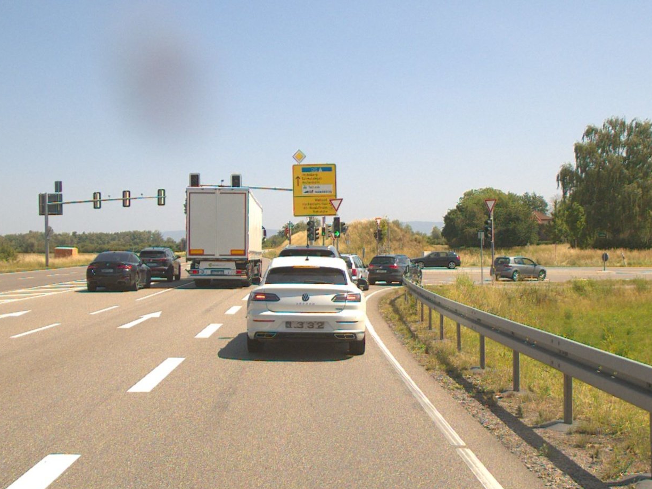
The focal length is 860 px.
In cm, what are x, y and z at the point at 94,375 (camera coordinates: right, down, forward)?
(-285, 154, 1054)

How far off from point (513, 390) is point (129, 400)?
4.24 meters

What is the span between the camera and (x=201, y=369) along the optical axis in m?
11.2

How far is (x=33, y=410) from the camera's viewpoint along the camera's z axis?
26.9 ft

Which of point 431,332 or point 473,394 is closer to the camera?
point 473,394

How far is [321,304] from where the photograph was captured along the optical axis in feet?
40.4

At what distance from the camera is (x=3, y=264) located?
62.7m

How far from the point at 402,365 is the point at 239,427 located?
449 cm

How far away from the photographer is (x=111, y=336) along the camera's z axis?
15.4m

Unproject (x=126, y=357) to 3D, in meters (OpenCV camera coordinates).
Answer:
(-2.87, 1.56, 12.30)

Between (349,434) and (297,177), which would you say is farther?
(297,177)

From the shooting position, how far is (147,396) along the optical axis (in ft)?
29.7

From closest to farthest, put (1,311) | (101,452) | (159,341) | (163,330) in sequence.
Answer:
(101,452) < (159,341) < (163,330) < (1,311)

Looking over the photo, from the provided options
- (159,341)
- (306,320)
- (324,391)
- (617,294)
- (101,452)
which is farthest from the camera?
(617,294)

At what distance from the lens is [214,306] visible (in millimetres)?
24370

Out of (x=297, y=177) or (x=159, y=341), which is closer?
(x=159, y=341)

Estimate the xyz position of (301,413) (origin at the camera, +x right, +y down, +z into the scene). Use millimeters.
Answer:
(-231, 1537, 8180)

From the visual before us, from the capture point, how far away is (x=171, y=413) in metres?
8.16

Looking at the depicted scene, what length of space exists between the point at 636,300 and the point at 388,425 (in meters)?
41.2

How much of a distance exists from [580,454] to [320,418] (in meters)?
2.37

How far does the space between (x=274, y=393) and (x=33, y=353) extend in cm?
522

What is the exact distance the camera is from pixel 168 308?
76.0 feet

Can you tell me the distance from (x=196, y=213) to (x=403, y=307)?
1353cm
